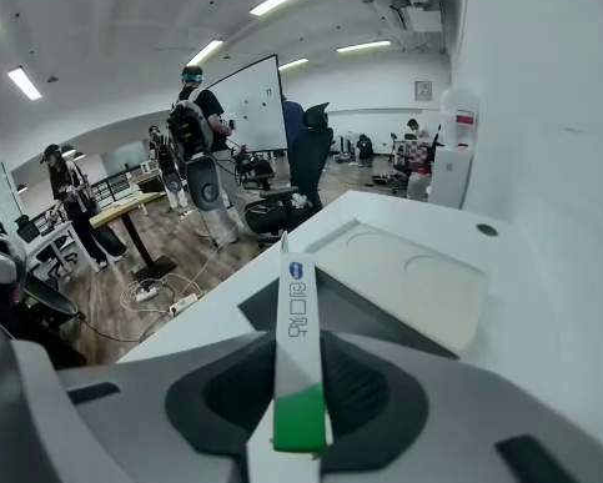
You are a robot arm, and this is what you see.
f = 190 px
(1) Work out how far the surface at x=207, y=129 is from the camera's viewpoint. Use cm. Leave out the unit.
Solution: 114.0
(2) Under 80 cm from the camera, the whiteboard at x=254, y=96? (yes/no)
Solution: No
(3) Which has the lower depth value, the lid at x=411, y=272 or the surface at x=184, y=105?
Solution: lid at x=411, y=272
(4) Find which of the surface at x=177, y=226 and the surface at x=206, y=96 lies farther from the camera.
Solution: surface at x=177, y=226
